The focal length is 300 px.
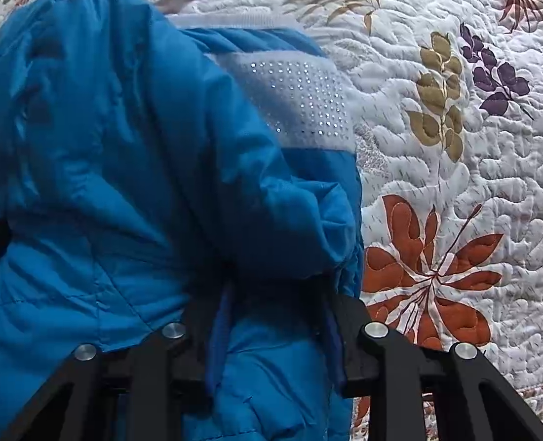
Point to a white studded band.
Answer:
(301,97)

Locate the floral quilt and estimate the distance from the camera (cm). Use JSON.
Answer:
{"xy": [474, 107], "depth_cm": 17.9}

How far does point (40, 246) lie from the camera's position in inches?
3.64

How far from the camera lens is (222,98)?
8.3 centimetres

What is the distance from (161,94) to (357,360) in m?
0.09

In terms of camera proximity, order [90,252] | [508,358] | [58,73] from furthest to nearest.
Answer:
[508,358], [90,252], [58,73]

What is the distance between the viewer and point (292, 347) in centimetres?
9.3

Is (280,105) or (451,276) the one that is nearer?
(280,105)

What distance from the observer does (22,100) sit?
75mm

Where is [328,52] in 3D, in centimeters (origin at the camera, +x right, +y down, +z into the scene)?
(3.3, -9.7, 15.5)

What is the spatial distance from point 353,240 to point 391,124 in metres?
0.10

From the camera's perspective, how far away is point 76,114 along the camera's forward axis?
8.0 centimetres

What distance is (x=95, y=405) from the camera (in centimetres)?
5.3

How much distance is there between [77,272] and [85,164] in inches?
1.54

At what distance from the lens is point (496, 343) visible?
174 mm

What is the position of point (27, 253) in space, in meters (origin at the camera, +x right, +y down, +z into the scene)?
(-0.097, 0.015, 0.092)

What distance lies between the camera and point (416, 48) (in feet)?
0.53

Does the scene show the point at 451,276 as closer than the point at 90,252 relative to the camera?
No

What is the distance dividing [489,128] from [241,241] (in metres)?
0.20
